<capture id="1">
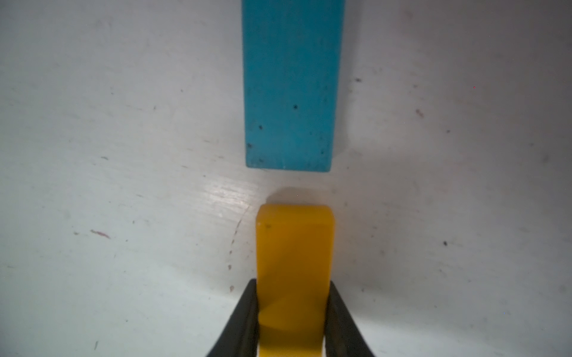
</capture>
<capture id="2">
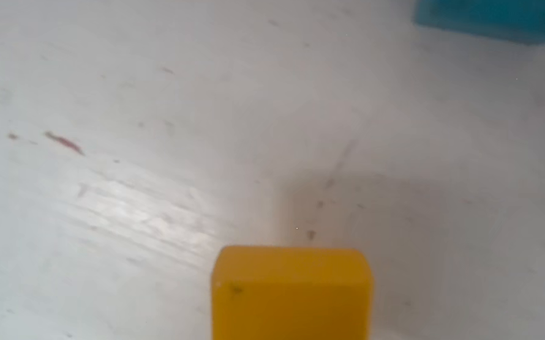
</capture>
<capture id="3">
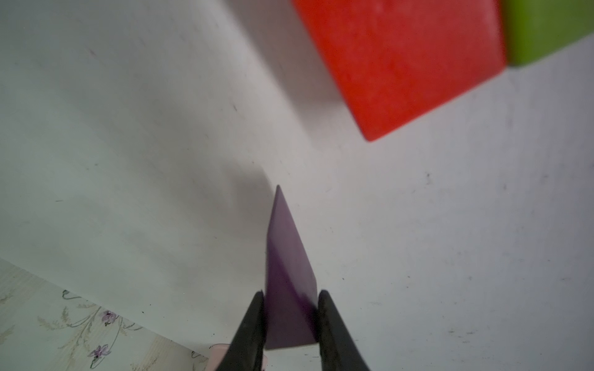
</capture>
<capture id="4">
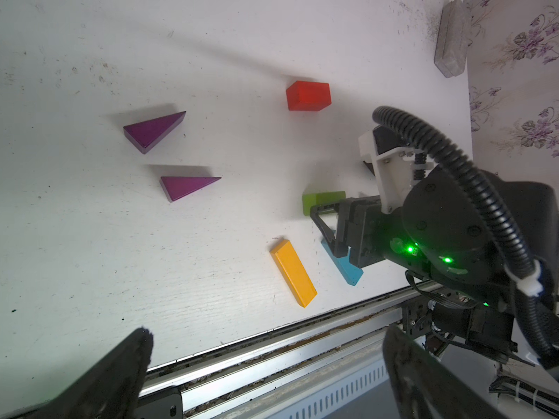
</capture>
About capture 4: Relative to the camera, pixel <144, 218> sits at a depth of 24.9 cm.
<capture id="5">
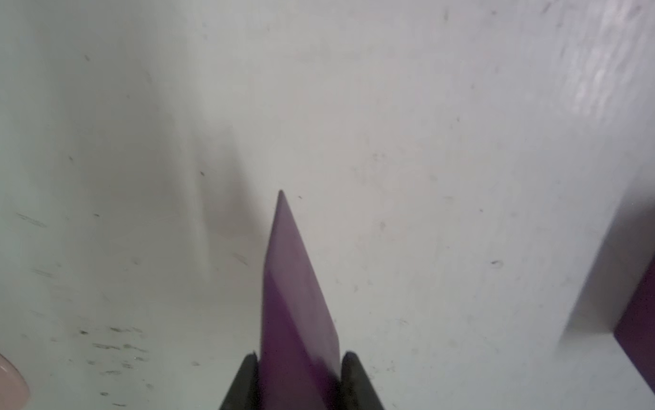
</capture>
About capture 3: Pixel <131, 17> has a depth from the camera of 6.8 cm.
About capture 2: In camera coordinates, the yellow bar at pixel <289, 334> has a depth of 7.4 cm.
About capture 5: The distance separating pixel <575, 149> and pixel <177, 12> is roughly 14.1 cm.
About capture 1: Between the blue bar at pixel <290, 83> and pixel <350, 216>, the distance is 5.6 cm.
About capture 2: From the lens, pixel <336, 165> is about 10.1 cm away.
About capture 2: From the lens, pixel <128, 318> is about 11.3 cm away.
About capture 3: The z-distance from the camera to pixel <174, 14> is 6.6 cm.
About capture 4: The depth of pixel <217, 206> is 29.1 cm.
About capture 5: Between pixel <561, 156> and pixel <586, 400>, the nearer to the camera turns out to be pixel <561, 156>.
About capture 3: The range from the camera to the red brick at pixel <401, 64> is 4.2 cm.
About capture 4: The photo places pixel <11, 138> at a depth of 19.6 cm.
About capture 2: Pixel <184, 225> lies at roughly 10.7 cm from the camera.
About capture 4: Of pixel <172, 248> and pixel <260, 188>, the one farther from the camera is pixel <260, 188>.
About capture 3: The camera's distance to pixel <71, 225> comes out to 15.6 cm.
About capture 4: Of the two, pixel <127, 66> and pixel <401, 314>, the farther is pixel <401, 314>.
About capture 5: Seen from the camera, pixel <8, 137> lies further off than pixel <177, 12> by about 3.2 cm.
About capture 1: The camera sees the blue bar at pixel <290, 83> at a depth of 6.3 cm.
